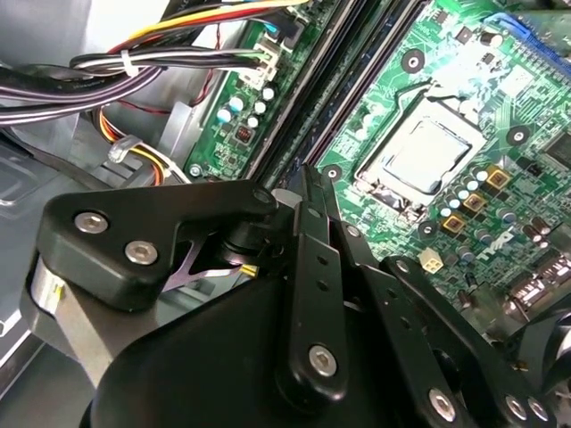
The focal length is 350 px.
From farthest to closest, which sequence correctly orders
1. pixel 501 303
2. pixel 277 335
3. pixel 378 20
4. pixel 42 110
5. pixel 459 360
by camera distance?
pixel 501 303, pixel 378 20, pixel 42 110, pixel 459 360, pixel 277 335

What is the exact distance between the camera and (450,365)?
3.71 inches

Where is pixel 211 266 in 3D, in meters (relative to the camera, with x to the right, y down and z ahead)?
(-0.022, 0.017, 0.107)

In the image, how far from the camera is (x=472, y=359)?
0.292 ft

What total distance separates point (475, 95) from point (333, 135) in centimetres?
7.8

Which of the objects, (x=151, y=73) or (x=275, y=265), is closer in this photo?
(x=275, y=265)

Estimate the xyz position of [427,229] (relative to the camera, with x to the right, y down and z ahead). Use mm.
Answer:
(95, 12, 233)

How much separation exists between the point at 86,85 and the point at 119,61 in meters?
0.019

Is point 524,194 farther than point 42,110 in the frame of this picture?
Yes

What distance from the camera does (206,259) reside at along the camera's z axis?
10.8 centimetres

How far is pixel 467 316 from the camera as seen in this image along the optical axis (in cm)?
25.9

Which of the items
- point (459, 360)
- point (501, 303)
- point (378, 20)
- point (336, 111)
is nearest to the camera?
point (459, 360)

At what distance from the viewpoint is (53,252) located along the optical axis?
6.8 centimetres

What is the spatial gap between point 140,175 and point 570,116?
239 millimetres

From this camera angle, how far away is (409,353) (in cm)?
7.4

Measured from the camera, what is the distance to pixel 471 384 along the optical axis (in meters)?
0.085

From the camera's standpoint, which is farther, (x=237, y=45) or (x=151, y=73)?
(x=237, y=45)

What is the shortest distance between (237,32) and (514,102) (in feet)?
0.503

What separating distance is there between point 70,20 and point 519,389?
0.266 meters

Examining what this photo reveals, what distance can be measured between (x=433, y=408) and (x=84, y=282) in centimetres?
6.9

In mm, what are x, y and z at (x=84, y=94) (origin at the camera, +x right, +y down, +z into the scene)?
(-82, -48, 143)

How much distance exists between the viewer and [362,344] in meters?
0.081

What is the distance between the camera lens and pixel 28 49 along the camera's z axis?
0.699 ft
